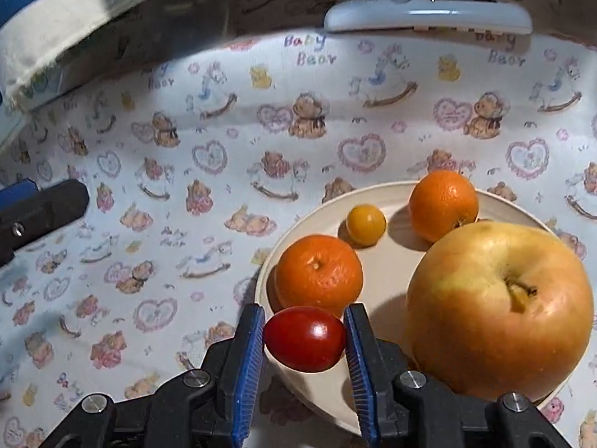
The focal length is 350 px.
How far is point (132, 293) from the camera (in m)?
0.244
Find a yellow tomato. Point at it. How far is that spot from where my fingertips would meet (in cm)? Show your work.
Where the fingertips would meet: at (306, 318), depth ~ 12.9 cm
Yellow tomato: at (366, 225), depth ~ 22.9 cm
Forward = object depth - fingertip depth = 22.9 - 12.9 = 10.0 cm
Right of the fingertips ~ 4.1 cm
Down from the fingertips ~ -3.5 cm
Distance = sqrt(forward**2 + right**2 + down**2) = sqrt(10.0**2 + 4.1**2 + (-3.5)**2) = 11.4 cm
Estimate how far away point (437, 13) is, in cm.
17.2
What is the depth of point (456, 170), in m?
0.245
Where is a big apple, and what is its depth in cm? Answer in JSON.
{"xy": [501, 309], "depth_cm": 10.0}
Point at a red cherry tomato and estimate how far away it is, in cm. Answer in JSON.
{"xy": [304, 338], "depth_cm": 10.7}
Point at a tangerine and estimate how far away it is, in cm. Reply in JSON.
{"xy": [318, 275], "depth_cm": 17.9}
